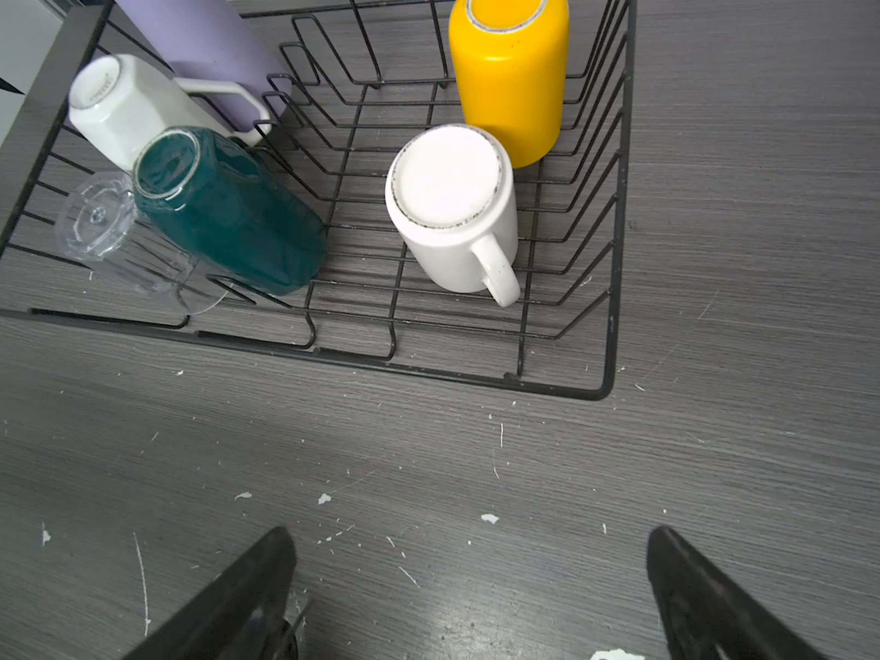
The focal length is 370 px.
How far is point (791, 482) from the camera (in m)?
0.249
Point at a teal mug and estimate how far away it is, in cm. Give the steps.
Position in the image: (215, 200)
Edge pixels: (196, 255), (263, 165)
Apparent span = √((263 - 196)² + (255 - 165)²) = 112 px
Actual span ≈ 7.1 cm
Depth = focal length · actual span / apparent span = 370 · 7.1 / 112 = 23.5 cm
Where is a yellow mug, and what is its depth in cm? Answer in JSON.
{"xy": [509, 37], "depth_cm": 22.6}
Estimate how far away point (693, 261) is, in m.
0.298
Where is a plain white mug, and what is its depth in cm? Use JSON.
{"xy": [450, 182], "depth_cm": 22.6}
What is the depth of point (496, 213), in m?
0.221
